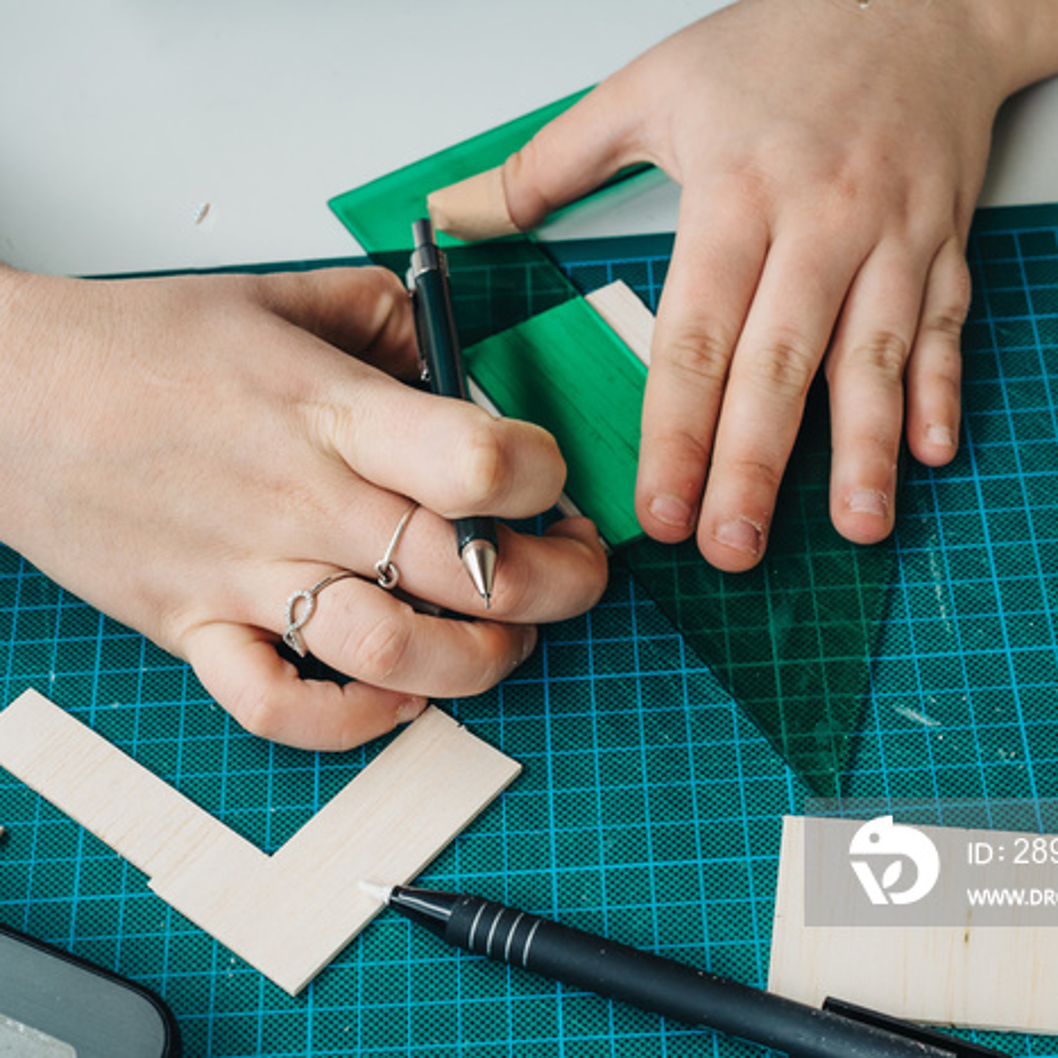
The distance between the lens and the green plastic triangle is 43.8 cm.
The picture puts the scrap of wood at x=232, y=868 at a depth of 39.5 cm.
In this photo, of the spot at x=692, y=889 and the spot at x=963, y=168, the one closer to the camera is the spot at x=692, y=889.
